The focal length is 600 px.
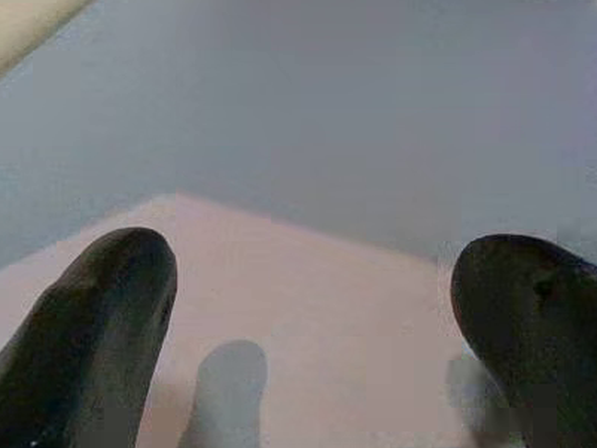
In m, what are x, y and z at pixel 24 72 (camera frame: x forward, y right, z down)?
(0.226, -0.106, -0.059)

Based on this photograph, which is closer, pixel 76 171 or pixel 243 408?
pixel 243 408

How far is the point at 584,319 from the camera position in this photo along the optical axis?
74 millimetres

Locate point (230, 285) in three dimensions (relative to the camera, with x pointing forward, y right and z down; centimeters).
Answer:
(16.6, -1.9, 1.7)

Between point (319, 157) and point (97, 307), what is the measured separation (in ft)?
0.52

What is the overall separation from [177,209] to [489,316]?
0.11m

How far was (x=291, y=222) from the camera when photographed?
193 mm

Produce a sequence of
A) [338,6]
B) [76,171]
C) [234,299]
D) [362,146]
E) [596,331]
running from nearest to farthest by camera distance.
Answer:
1. [596,331]
2. [234,299]
3. [76,171]
4. [362,146]
5. [338,6]

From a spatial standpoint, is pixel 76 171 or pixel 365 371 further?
pixel 76 171

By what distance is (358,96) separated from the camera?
26.9cm

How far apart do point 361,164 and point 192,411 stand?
0.12 meters

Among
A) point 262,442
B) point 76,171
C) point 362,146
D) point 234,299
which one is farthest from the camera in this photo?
point 362,146

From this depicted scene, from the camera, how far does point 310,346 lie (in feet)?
0.51

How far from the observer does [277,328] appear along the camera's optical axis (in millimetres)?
158

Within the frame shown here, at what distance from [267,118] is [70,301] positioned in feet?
0.57

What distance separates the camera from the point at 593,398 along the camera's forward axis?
70 millimetres

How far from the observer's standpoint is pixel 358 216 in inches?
7.95

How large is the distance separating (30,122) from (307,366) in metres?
0.13

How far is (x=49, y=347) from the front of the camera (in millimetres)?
66

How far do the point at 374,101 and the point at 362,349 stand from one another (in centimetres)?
14.1

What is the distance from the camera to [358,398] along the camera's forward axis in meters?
0.15

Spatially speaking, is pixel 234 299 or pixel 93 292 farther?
pixel 234 299

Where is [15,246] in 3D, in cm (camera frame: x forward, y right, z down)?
(16.0, -7.7, 0.6)
